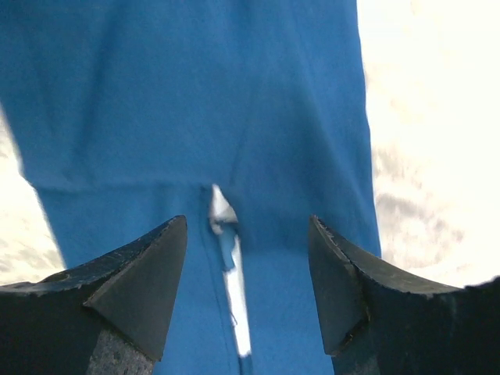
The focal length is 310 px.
Measured against the claw, the blue cloth at column 141, row 103 lies left.
The axial distance from the jaws to the blue cloth at column 141, row 103 is 2.8 inches.
